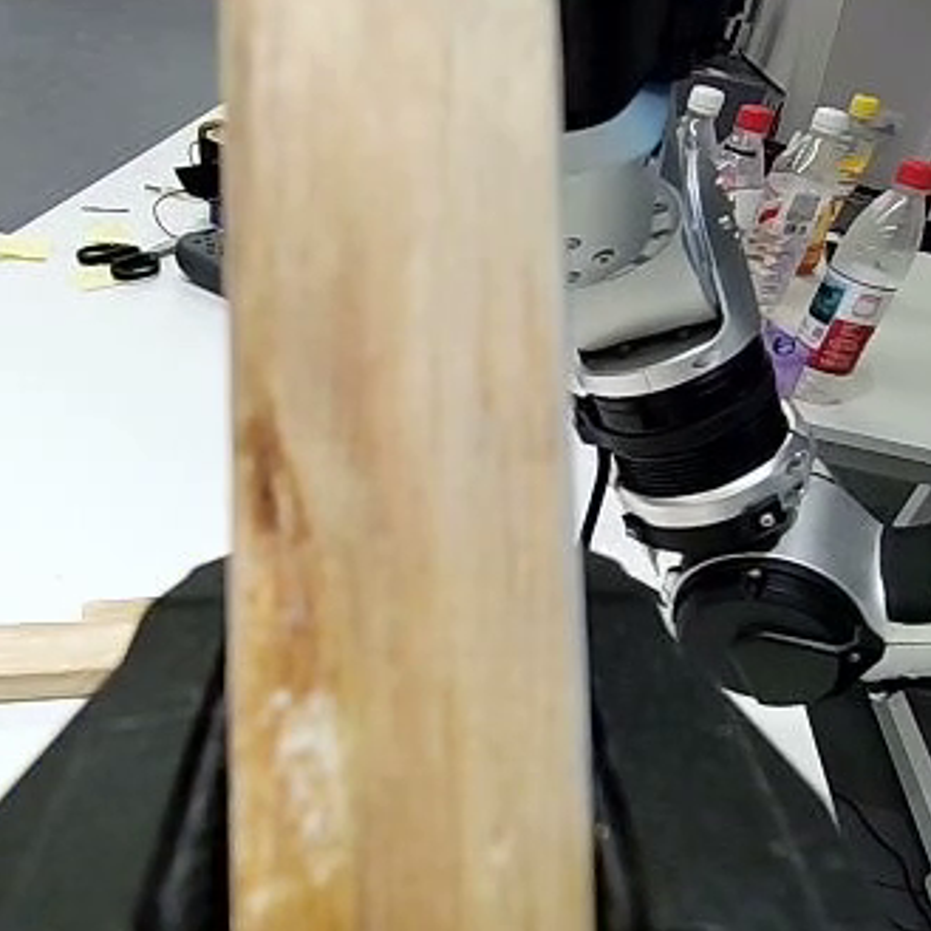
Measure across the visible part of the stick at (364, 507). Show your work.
Real size ~ 2.3 cm
Edge pixels: (234, 510), (568, 503)
Size in pixels = sqrt((568 - 234)**2 + (510 - 503)**2) = 334 px
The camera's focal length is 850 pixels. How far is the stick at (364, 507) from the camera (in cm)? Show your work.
Depth = focal length * real size / size in pixels = 850 * 2.3 / 334 = 5.9 cm
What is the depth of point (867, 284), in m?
0.79
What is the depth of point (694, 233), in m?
0.26
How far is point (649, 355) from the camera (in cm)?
28.1
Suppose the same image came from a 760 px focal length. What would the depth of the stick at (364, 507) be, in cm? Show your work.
Depth = focal length * real size / size in pixels = 760 * 2.3 / 334 = 5.2 cm
